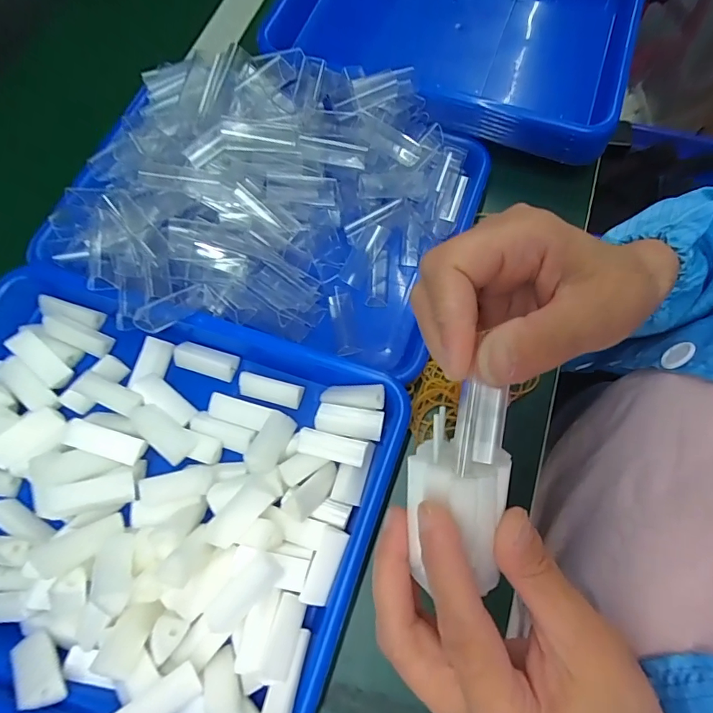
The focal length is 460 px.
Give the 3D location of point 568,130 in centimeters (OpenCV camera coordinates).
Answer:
(17.9, -19.0, 36.0)

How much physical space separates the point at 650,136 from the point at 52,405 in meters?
0.88

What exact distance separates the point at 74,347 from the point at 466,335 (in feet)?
1.10

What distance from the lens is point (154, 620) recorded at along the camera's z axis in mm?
303

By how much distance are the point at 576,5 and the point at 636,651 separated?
1.909ft

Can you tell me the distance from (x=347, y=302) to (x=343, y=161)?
11.4 centimetres

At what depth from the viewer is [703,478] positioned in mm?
202

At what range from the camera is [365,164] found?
37.3cm

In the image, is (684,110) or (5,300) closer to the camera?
(5,300)

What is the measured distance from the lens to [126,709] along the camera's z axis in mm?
266

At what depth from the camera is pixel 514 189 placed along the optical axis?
17.20 inches

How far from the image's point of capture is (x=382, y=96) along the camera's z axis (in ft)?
1.23

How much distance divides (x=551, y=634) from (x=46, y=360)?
0.38 metres

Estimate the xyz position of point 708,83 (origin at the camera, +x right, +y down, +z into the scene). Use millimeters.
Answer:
(758, -587, 881)

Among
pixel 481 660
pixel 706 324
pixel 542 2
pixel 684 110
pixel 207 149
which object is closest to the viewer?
pixel 481 660

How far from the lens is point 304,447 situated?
1.032ft

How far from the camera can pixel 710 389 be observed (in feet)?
0.71

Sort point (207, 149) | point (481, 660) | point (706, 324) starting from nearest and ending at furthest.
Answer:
point (481, 660), point (706, 324), point (207, 149)

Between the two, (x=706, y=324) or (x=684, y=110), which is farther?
(x=684, y=110)

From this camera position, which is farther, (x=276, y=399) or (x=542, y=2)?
(x=542, y=2)

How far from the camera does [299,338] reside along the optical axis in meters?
0.38

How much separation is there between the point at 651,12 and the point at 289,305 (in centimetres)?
141.6

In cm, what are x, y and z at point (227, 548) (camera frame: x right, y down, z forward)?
(-7.8, 12.1, 30.3)
